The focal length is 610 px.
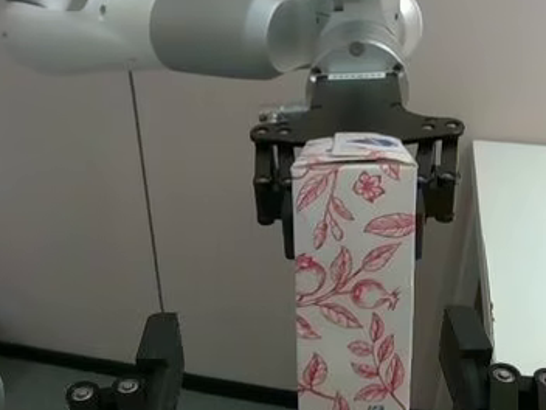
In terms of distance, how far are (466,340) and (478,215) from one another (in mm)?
633

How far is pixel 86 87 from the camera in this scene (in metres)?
1.015

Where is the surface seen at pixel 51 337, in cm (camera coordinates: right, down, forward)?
(-49.3, 29.7, 134.8)

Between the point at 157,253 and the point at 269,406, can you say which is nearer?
the point at 157,253

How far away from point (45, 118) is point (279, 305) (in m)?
0.530

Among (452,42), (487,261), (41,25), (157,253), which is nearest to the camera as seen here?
(41,25)

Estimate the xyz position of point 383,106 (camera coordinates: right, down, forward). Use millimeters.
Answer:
(53, -46, 293)

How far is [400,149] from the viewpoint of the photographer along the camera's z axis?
0.622 feet

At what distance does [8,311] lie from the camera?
4.366ft

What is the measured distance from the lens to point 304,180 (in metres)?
0.178

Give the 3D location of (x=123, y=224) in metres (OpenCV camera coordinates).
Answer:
(-0.276, 0.037, 1.136)

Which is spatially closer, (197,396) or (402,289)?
(402,289)

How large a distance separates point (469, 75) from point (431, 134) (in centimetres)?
67.6

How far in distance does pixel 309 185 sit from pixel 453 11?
0.751m

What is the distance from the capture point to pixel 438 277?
1.036m

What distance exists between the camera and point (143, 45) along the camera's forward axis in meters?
0.523

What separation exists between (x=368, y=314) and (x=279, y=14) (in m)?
0.334

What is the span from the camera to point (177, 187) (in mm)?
1068

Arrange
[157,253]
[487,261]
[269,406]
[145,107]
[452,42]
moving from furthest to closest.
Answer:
[269,406], [157,253], [145,107], [452,42], [487,261]

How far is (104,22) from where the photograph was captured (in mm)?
532

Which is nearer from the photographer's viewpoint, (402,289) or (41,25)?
(402,289)

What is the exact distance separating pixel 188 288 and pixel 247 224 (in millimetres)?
202

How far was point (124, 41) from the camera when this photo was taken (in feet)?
1.735
